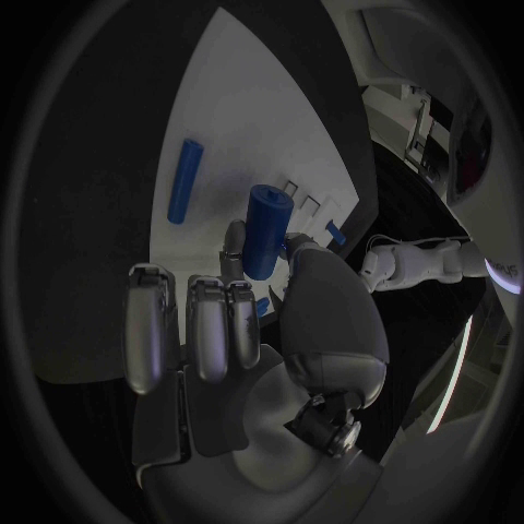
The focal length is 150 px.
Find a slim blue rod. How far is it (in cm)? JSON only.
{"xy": [182, 180], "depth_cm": 8.4}
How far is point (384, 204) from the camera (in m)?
0.957
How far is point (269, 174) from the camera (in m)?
0.138
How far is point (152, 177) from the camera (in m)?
0.086
